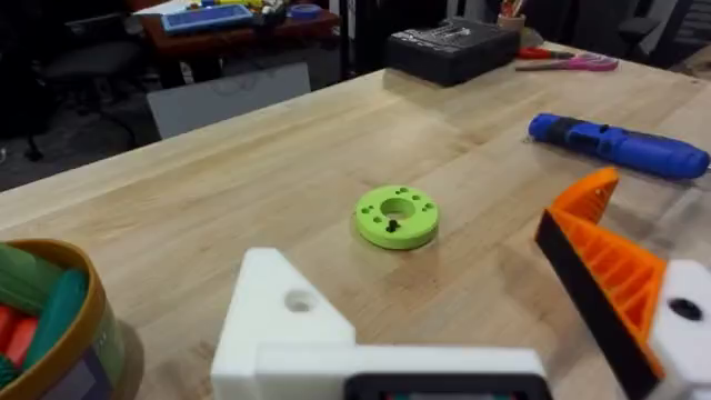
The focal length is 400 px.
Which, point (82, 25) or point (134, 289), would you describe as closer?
point (134, 289)

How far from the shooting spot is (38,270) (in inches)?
10.79

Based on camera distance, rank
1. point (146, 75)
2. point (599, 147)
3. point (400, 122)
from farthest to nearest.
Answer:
point (146, 75), point (400, 122), point (599, 147)

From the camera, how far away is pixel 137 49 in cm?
224.7

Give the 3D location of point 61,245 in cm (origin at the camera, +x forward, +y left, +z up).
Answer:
(27.9, 20.1, -2.8)

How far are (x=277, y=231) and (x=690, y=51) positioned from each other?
69.07 inches

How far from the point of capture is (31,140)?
2266 millimetres

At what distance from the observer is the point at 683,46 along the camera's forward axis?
1.47 meters

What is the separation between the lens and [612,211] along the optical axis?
1.498 feet

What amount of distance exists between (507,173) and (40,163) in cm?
256.5

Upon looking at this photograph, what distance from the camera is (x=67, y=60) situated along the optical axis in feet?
6.84

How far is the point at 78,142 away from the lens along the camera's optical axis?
2393 mm

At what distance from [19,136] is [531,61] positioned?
287.0 cm

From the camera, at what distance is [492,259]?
15.71 inches

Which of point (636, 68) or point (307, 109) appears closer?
point (307, 109)

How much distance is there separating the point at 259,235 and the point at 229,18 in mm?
1189

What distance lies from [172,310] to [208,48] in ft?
4.00

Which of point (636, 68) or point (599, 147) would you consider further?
point (636, 68)

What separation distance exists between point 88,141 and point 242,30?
1.58 metres

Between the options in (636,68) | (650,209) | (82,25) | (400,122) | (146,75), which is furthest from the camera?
(146,75)

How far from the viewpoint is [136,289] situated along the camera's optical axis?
0.37m

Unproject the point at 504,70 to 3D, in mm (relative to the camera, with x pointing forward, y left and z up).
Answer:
(802, -302, 264)

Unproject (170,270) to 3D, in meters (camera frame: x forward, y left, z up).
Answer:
(0.393, 0.177, -0.065)
